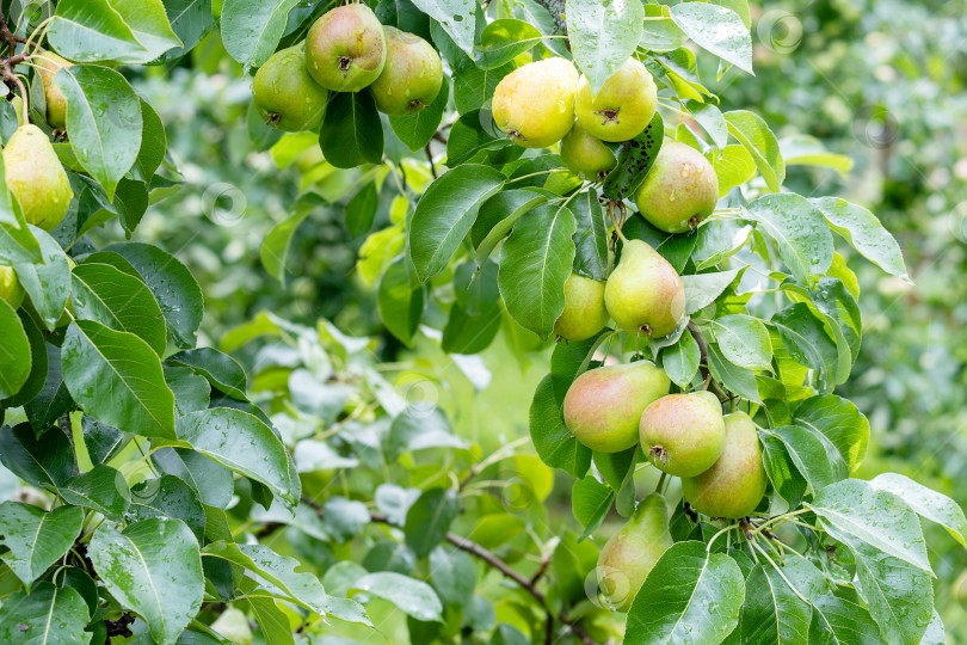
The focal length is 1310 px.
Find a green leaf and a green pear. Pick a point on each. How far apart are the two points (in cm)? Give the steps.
Green leaf: pixel (537, 266), depth ≈ 81.7 cm
Green pear: pixel (634, 552), depth ≈ 84.5 cm
Difference in the image plane ≈ 19.4 cm
Depth difference = 84.5 − 81.7 = 2.8 cm
Distance = √(difference in the image plane² + depth difference²) = √(19.4² + 2.8²) = 19.6 cm
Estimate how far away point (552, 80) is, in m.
0.808
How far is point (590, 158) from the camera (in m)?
0.826
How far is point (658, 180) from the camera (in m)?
0.824
